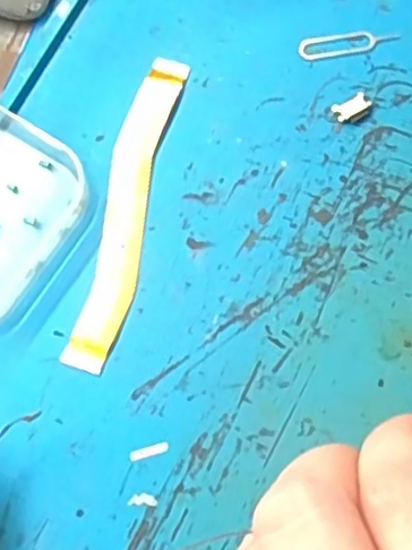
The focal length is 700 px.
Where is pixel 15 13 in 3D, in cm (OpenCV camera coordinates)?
(-6.5, -8.9, 23.8)

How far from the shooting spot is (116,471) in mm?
196

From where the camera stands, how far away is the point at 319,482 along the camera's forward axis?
138 mm

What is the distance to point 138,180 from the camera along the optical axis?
0.219 m

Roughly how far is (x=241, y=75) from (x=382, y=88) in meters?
0.046

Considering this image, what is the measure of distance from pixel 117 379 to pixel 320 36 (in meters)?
0.128

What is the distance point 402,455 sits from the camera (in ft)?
0.466

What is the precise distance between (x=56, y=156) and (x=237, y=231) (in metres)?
0.063

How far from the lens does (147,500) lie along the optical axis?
0.193 metres

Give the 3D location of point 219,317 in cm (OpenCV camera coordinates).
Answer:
(0.4, 1.2, 20.5)

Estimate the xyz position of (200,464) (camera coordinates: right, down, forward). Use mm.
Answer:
(-1, 51, 194)

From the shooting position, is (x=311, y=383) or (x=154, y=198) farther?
(x=154, y=198)

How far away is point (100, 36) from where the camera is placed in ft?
0.775

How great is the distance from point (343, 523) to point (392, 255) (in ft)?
0.309

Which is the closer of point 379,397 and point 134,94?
point 379,397

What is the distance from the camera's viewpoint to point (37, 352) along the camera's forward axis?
20.8 centimetres

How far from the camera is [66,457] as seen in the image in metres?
0.199

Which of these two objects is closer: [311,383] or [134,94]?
[311,383]

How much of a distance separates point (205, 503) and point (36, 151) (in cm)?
11.8

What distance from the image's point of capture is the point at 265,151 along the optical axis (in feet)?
0.716

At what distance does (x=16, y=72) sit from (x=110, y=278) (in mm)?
78
